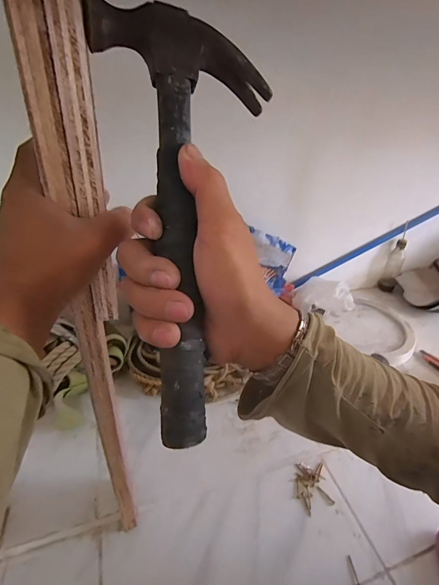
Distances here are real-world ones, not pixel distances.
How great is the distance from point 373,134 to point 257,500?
1.154m

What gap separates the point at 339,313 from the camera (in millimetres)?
967

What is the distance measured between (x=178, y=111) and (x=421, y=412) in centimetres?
28.7

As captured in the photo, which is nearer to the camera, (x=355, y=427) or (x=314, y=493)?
(x=355, y=427)

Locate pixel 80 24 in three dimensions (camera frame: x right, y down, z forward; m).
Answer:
(-0.080, -0.155, 0.197)

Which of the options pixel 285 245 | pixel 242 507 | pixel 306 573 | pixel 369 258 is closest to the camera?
pixel 306 573

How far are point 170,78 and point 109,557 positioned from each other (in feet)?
2.065

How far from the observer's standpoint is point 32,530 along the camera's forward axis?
0.508 meters

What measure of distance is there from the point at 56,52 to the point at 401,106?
3.663 feet

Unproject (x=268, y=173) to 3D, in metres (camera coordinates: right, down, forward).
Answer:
(0.199, -0.473, 1.295)

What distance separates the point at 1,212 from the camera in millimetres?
240

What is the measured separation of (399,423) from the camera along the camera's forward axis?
24.2 cm

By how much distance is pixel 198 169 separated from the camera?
202 millimetres

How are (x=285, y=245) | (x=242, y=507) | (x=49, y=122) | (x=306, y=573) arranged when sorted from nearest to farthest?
(x=49, y=122), (x=306, y=573), (x=242, y=507), (x=285, y=245)

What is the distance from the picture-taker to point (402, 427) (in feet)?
0.795

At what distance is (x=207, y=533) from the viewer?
0.526 metres

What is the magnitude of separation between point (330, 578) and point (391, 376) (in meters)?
0.427

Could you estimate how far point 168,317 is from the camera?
0.643ft

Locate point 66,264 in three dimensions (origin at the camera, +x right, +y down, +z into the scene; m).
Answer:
(-0.105, -0.019, 0.233)

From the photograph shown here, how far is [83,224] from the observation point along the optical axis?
0.793 feet

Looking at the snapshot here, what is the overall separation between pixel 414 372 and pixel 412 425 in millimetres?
674

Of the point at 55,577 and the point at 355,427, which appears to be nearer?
the point at 355,427

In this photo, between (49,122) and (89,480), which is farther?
(89,480)
